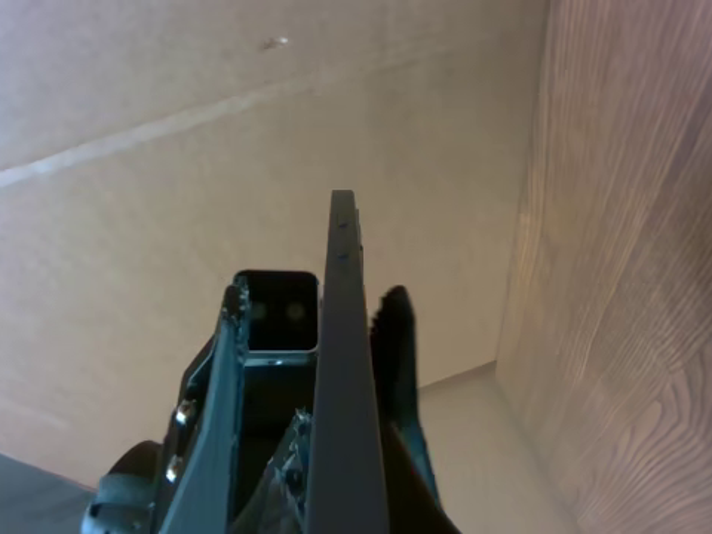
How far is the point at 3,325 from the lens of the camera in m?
0.475

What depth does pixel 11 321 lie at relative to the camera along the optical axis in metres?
0.475

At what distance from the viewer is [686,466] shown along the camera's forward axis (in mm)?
446

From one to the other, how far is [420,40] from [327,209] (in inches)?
7.27

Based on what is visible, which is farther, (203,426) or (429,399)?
(429,399)

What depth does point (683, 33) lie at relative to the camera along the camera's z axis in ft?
0.939

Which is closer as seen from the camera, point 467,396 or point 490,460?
point 490,460

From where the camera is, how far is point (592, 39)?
14.27 inches

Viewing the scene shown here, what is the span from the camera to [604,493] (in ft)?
2.139

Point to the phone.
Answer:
(340, 356)

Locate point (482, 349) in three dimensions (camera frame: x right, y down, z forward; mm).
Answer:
(228, 148, 863)

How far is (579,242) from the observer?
0.484m

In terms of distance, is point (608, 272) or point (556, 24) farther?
point (608, 272)

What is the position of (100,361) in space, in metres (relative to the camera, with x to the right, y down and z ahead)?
(-0.298, 0.110, 0.561)

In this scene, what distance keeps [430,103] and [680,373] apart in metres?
0.320

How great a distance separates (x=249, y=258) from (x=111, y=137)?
0.187m

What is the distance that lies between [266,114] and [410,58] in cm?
12.8

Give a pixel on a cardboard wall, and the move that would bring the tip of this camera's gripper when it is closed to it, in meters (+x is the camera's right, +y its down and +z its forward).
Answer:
(186, 177), offset (-0.148, -0.113, 0.324)

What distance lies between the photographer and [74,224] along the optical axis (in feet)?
1.372
